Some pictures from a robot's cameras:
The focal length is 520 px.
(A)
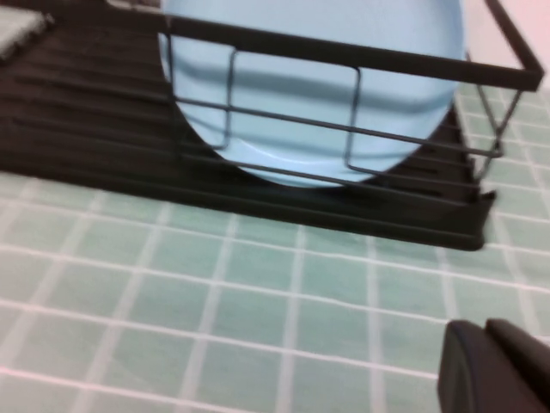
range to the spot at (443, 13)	0.34 m
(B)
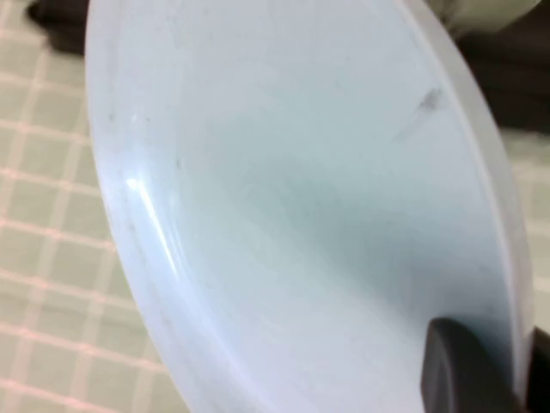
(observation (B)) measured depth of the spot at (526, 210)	0.40 m
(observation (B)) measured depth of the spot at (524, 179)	0.40 m
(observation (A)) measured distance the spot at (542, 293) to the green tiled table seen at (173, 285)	0.25 m
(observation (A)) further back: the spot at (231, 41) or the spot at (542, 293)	The spot at (542, 293)
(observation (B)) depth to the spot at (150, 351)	0.41 m
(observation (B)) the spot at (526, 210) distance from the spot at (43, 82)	0.42 m
